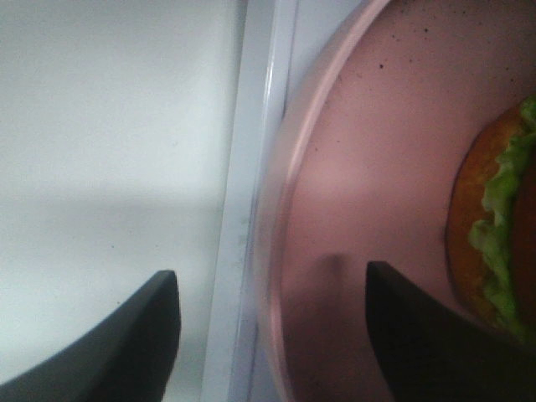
My fingers need to get to the burger at [494, 218]. Left or right, up or down, forward or back, by how much each?
(a) 7.2 centimeters right, 1.7 centimeters up, 3.3 centimeters forward
(b) 7.2 centimeters left, 1.7 centimeters up, 3.3 centimeters forward
(a)
